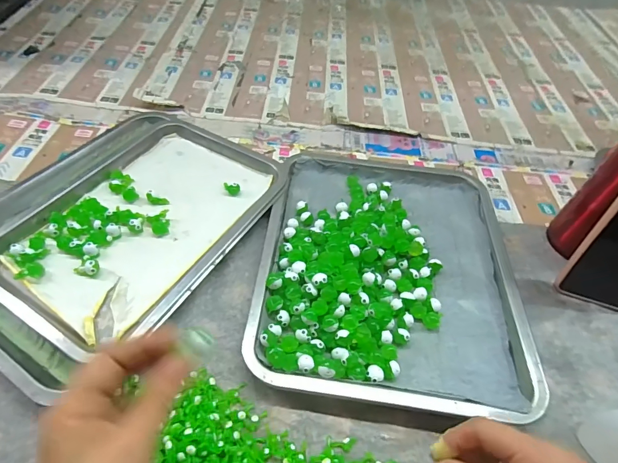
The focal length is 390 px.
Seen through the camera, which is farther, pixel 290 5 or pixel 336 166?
pixel 290 5

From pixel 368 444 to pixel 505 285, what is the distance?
21.2 centimetres

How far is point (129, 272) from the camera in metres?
0.387

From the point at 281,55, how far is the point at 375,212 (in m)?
0.423

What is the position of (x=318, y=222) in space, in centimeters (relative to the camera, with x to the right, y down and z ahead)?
(1.0, -1.0, 44.7)

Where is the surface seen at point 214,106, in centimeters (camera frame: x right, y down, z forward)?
(-14.9, -19.7, 59.8)

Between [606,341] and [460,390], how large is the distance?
0.173 metres

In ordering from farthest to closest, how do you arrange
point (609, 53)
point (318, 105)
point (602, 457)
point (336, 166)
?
point (609, 53)
point (318, 105)
point (336, 166)
point (602, 457)

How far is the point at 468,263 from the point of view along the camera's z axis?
445 mm

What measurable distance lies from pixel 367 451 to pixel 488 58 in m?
0.768

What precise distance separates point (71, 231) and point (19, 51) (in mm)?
475

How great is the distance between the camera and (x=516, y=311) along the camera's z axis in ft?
1.272

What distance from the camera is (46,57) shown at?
2.086 ft

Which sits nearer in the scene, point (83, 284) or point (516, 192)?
point (83, 284)

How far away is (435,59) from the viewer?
0.765m

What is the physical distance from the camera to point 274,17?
0.817 meters

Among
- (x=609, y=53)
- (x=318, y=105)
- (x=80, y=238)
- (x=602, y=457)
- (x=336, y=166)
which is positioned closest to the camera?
(x=602, y=457)

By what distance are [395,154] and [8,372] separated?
1.673 ft

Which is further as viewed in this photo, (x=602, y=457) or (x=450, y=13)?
(x=450, y=13)

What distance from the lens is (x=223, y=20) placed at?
782mm

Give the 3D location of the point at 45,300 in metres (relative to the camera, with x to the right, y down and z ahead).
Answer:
(-0.254, 0.067, 0.354)

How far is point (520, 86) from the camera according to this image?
2.400 ft

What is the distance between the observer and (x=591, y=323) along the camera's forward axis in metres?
0.415
